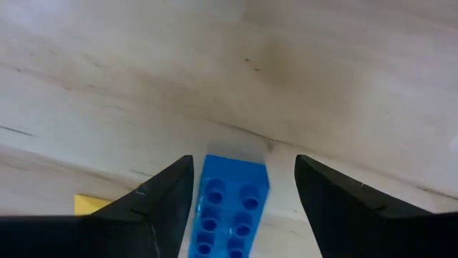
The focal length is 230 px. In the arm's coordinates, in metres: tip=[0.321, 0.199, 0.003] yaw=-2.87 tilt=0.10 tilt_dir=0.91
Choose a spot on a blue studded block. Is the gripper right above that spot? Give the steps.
Blue studded block: at (230, 204)
Where the gripper would land: (249, 166)
Gap right in the image: about -0.008 m
Gap up in the image: about -0.014 m
Image right, in the arm's axes = (cos(yaw), sin(yaw)) = (cos(-2.87), sin(-2.87)) = (-0.963, -0.268)
Image up, in the arm's axes = (-sin(yaw), cos(yaw)) = (0.268, -0.963)
Move = gap right * image right + gap up * image up = -0.008 * (-0.963, -0.268) + (-0.014) * (0.268, -0.963) = (0.004, 0.016) m
New position = tip + move = (0.321, 0.199) + (0.004, 0.016) = (0.325, 0.215) m
Length of the move = sqrt(0.004^2 + 0.016^2) = 0.016 m
Lined up (within 0.02 m)? 0.016 < 0.02, so yes
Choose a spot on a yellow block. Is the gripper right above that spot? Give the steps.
Yellow block: at (91, 204)
Where the gripper would land: (249, 166)
Gap right in the image: about -0.089 m
Gap up in the image: about -0.033 m
Image right, in the arm's axes = (cos(yaw), sin(yaw)) = (cos(-2.87), sin(-2.87)) = (-0.963, -0.268)
Image up, in the arm's axes = (-sin(yaw), cos(yaw)) = (0.268, -0.963)
Move = gap right * image right + gap up * image up = -0.089 * (-0.963, -0.268) + (-0.033) * (0.268, -0.963) = (0.077, 0.056) m
New position = tip + move = (0.321, 0.199) + (0.077, 0.056) = (0.398, 0.255) m
Length of the move = sqrt(0.077^2 + 0.056^2) = 0.095 m
Lined up (within 0.02 m)? 0.095 >= 0.02, so no
